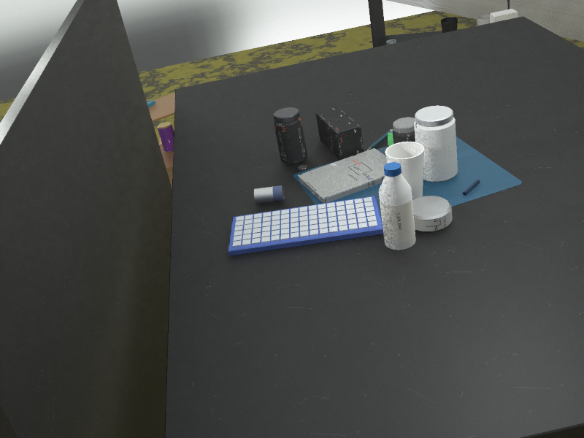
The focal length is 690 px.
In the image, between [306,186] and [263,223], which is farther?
[306,186]

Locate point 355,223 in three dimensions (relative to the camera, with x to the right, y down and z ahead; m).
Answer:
(0.122, 0.009, 1.329)

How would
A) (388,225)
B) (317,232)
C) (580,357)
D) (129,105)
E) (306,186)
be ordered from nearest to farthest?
1. (580,357)
2. (388,225)
3. (317,232)
4. (306,186)
5. (129,105)

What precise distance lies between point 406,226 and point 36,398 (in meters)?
0.69

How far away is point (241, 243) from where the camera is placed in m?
1.34

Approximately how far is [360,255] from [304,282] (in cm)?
12.2

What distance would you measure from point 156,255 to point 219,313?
0.69 meters

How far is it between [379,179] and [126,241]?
56.6 centimetres

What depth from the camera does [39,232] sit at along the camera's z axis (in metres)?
0.94

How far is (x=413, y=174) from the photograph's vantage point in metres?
1.34

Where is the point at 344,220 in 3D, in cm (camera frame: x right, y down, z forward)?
(10.3, 0.4, 134.2)

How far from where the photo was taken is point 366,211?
1359 millimetres

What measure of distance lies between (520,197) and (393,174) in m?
0.31

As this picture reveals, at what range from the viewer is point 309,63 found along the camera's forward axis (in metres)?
2.26

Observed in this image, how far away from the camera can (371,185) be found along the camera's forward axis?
147.4cm

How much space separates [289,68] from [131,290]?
1.08 m

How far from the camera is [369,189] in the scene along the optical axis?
4.812ft

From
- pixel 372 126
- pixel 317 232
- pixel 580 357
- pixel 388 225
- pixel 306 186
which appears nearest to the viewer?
pixel 580 357

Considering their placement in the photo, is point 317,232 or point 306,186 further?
point 306,186

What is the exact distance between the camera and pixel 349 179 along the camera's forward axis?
1.49m

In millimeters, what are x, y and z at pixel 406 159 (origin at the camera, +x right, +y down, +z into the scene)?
(219, -114, 1315)

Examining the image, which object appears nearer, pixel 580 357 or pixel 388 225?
pixel 580 357

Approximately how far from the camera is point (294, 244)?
4.326ft
